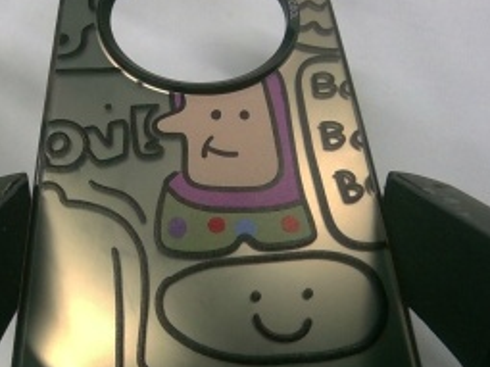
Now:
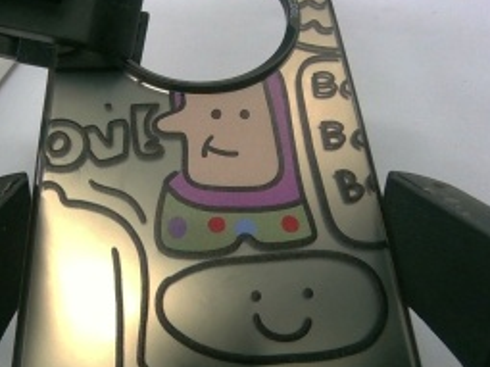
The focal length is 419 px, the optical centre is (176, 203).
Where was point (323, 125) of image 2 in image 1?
moved
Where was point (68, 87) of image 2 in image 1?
moved
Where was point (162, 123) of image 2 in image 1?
moved
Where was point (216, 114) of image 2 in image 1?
moved
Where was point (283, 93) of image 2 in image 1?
moved
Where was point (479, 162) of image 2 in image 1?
[433, 39]
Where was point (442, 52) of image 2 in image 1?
out of view
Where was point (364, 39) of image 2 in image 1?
out of view
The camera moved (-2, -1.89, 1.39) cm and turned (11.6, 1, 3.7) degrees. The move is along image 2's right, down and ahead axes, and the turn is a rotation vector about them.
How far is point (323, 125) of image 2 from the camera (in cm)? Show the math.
Match in image 1: it moved, so can't triangulate
Estimated depth ≈ 9.2 cm
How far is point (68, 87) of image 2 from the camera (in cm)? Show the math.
Match in image 1: it moved, so can't triangulate
Estimated depth ≈ 9.6 cm
